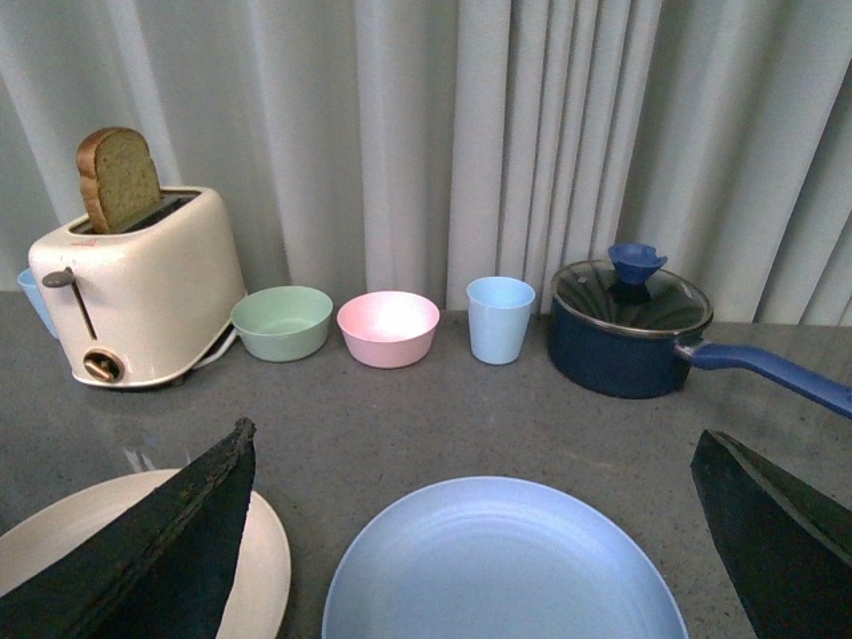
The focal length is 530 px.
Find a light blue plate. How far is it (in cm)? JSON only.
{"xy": [501, 574], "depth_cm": 37.5}
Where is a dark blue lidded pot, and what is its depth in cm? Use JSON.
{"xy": [633, 325], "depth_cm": 52.8}
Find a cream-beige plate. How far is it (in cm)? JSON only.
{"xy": [53, 526], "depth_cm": 38.4}
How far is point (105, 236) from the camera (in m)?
0.506
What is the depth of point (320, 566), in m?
0.386
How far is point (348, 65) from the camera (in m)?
0.597
